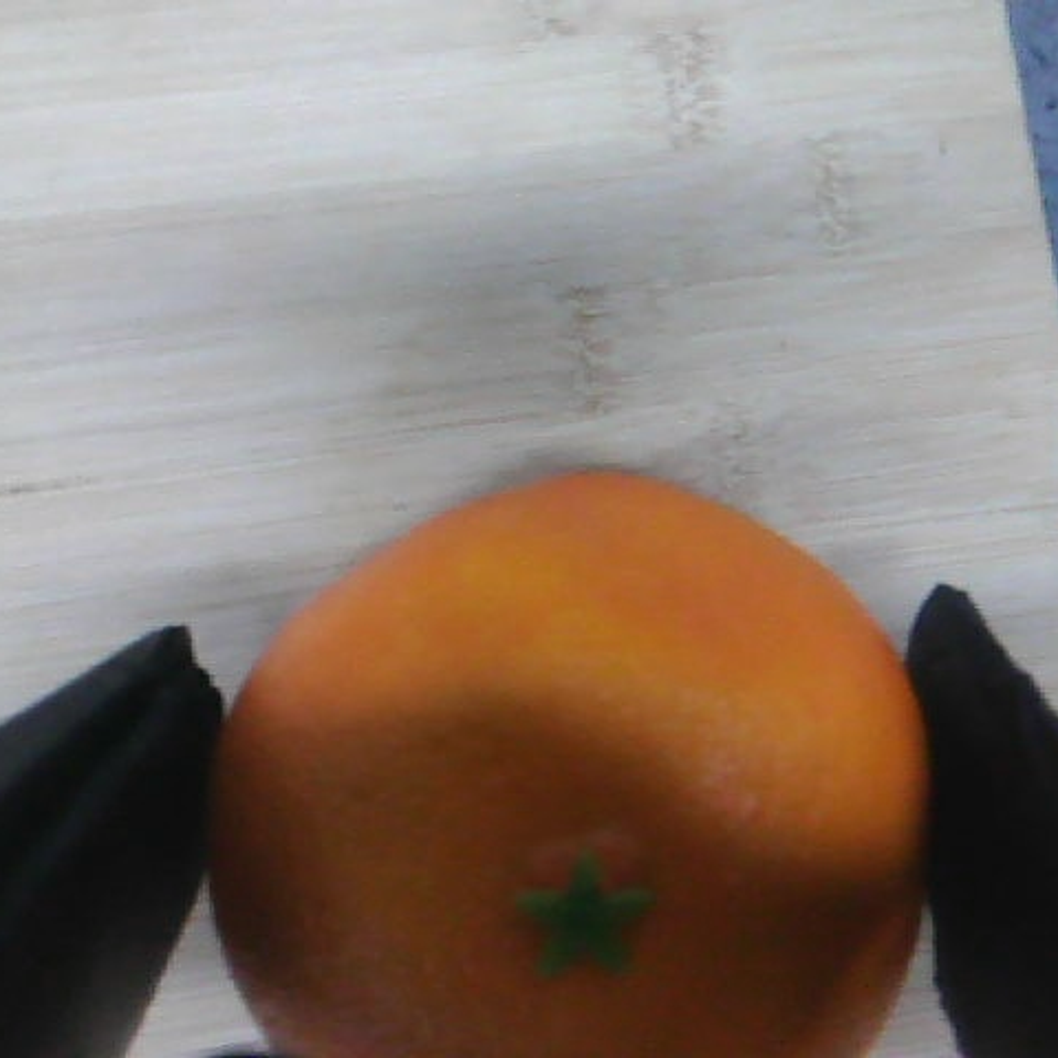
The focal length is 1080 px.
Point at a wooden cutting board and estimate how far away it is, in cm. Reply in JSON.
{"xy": [256, 281], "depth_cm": 15.3}
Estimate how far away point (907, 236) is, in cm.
16.0
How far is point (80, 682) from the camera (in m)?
0.089
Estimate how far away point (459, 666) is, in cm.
9.3
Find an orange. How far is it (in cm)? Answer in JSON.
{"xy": [569, 787], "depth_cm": 8.8}
